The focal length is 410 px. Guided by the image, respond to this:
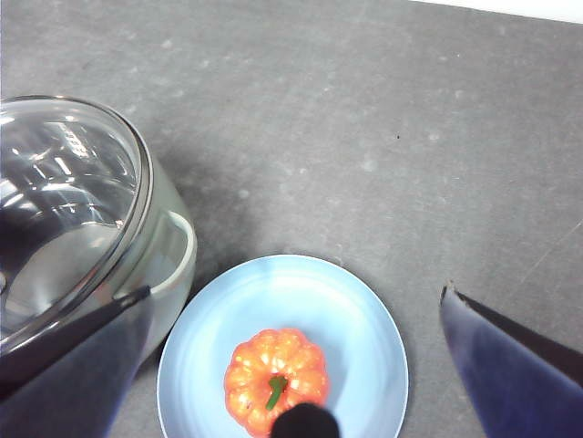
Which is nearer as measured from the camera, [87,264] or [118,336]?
[118,336]

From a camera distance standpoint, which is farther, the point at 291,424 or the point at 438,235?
the point at 438,235

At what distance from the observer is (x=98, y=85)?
56.7 cm

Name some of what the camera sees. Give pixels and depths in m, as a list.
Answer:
- pumpkin (272, 366): 0.298 m
- plate (363, 338): 0.357 m

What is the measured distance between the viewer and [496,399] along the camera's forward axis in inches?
3.96

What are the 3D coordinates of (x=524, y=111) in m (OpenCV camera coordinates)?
(0.269, -0.127, 0.494)

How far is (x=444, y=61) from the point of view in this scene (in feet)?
1.813

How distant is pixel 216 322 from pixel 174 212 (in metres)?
0.117

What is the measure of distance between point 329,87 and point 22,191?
1.200 feet

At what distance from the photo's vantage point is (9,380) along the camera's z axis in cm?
7.2

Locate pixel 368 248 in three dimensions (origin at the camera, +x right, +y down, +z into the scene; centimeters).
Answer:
(6.9, 3.1, 40.8)

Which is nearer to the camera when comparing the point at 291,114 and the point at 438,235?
the point at 438,235

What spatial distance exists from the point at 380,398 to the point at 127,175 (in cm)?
28.6

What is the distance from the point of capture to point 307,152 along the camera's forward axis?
0.482m

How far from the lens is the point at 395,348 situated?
33.8 cm

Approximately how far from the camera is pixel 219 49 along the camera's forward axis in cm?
59.6

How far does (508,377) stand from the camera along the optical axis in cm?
9.6

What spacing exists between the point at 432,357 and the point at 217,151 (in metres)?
0.321
